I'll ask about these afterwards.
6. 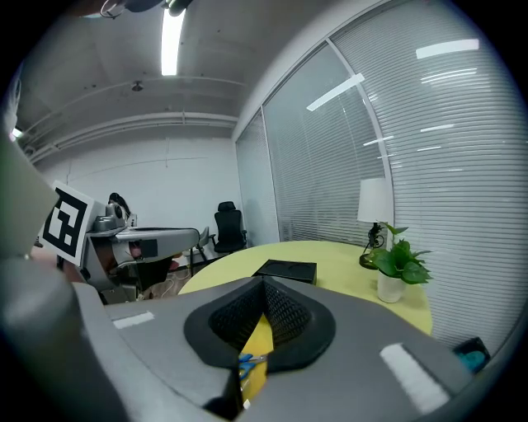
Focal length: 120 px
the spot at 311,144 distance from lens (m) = 0.9
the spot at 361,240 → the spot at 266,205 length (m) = 1.2
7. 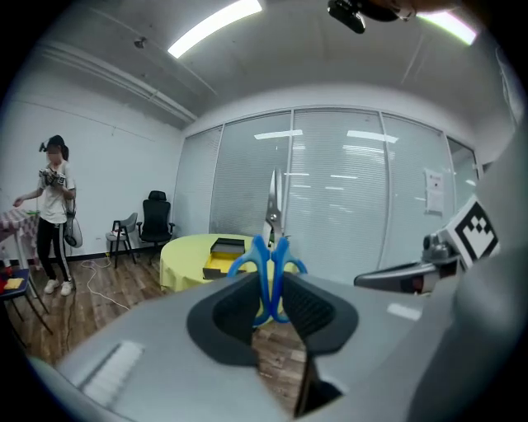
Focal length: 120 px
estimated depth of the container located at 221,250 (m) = 0.7
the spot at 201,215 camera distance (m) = 1.8
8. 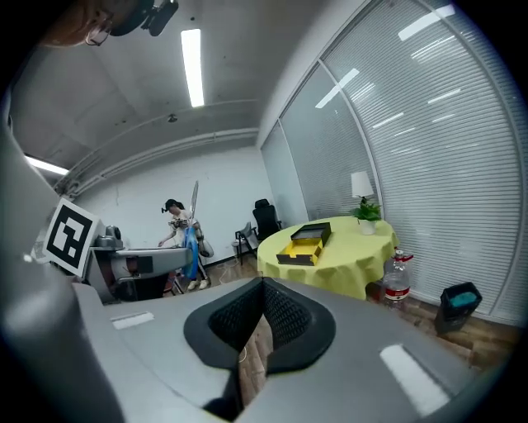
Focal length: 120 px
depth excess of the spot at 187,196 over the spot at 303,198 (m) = 0.8
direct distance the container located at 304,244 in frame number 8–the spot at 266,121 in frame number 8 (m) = 2.5
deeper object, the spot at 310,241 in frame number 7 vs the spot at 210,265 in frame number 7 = spot at 310,241 in frame number 7
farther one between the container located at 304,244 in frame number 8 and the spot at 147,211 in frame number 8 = spot at 147,211 in frame number 8
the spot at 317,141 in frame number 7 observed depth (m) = 1.2
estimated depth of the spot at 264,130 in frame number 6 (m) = 1.4
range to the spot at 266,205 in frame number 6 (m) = 1.6
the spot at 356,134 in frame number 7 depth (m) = 1.1
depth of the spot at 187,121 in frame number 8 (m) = 2.1
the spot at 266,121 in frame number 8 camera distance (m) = 2.1
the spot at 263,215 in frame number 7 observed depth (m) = 1.4
